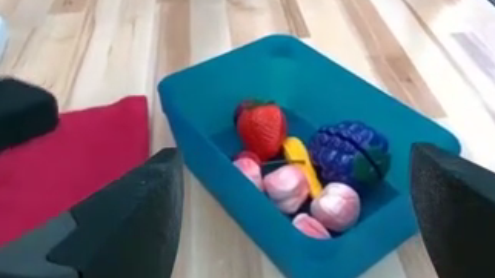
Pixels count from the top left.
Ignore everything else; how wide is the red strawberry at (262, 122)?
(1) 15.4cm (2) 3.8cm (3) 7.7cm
2
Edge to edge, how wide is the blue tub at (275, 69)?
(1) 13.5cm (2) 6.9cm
1
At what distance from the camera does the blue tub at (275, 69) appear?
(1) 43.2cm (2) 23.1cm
1
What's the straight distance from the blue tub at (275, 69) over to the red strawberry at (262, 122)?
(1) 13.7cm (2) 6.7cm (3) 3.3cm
2
